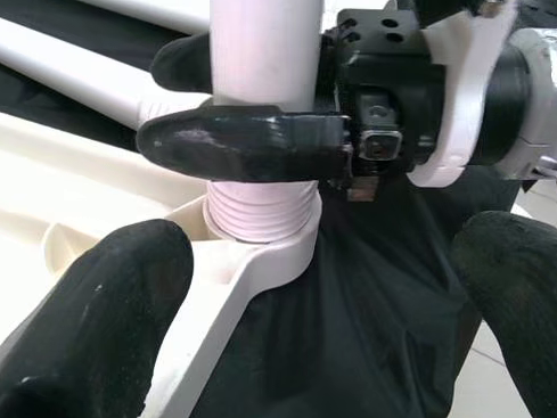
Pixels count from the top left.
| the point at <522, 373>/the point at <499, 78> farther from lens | the point at <499, 78> |
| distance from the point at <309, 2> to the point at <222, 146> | 48mm |
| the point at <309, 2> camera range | 130mm |
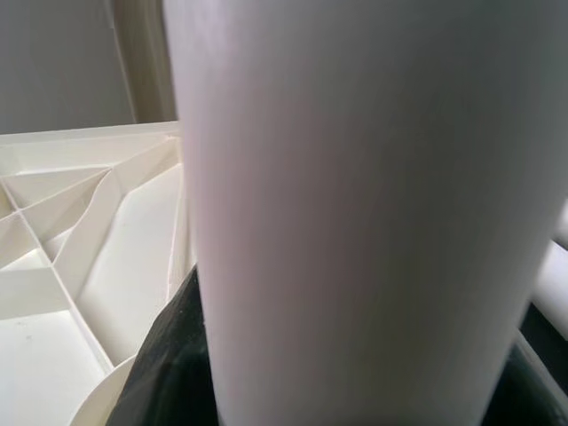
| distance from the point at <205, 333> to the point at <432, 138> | 48mm |
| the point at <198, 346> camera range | 61mm |
